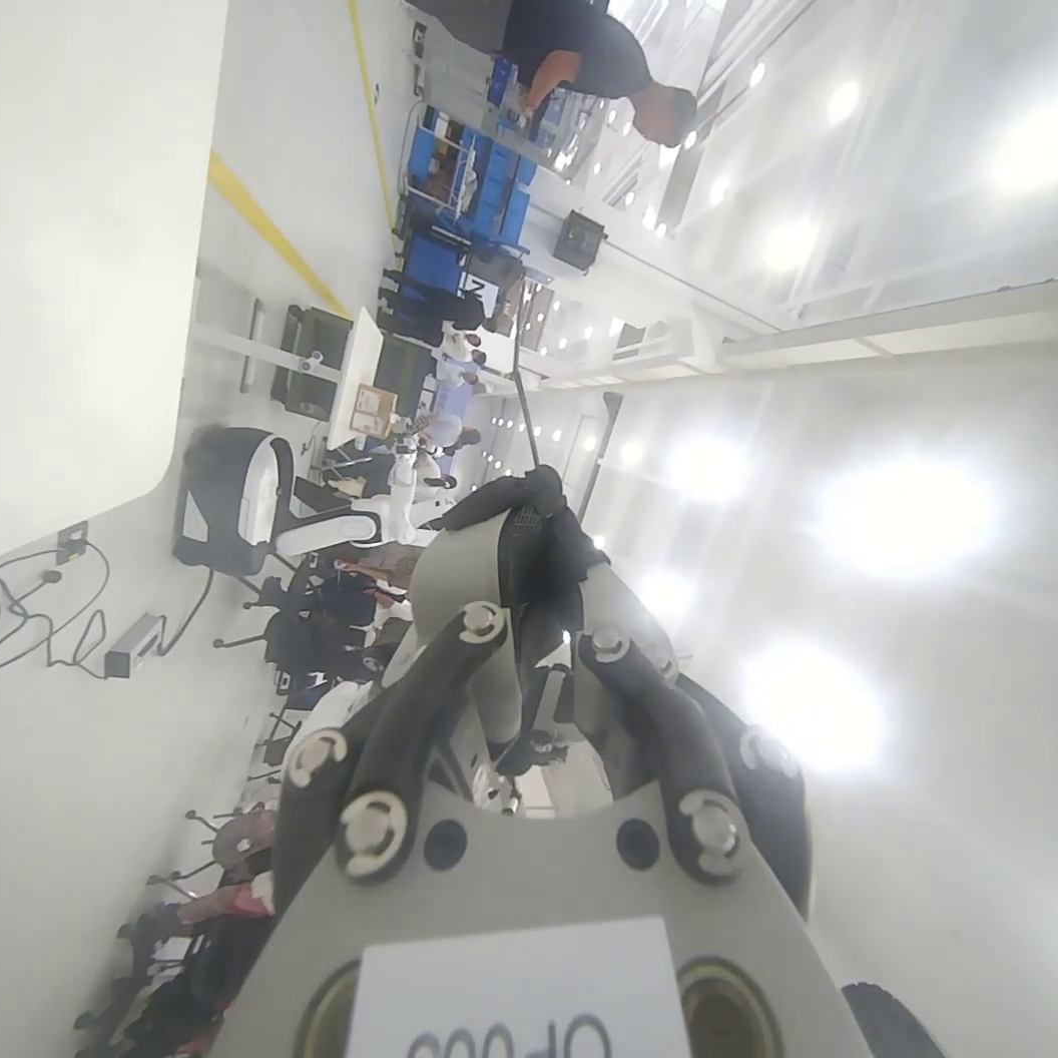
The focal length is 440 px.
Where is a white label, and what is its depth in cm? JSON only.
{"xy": [593, 990], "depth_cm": 4.6}
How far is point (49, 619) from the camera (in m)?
1.384
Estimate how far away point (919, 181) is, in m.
3.837
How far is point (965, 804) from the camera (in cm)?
327.5
